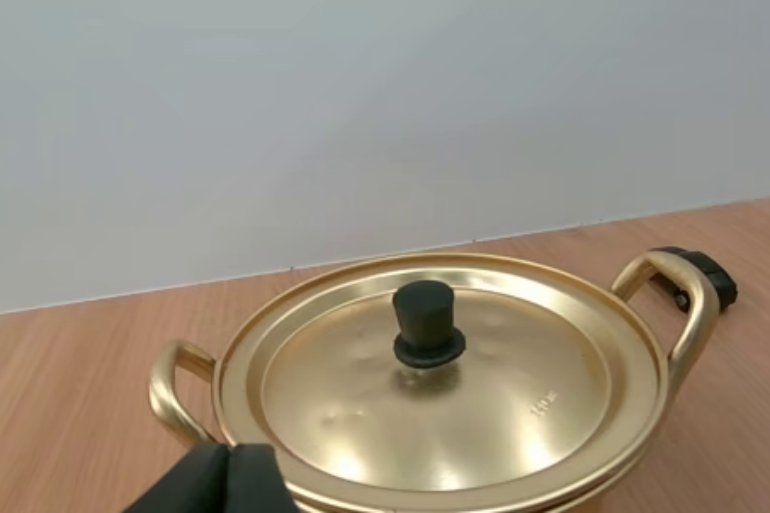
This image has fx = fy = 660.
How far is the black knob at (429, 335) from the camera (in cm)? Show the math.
True size ≈ 3.3 cm
Edges: (429, 281), (429, 369)
Size in pixels = 369 - 281 = 88 px
Distance from the camera = focal length · true size / size in pixels = 660 · 3.3 / 88 = 24.8 cm
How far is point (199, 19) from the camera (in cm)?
41.0
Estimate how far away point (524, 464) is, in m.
0.207
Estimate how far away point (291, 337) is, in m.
0.280
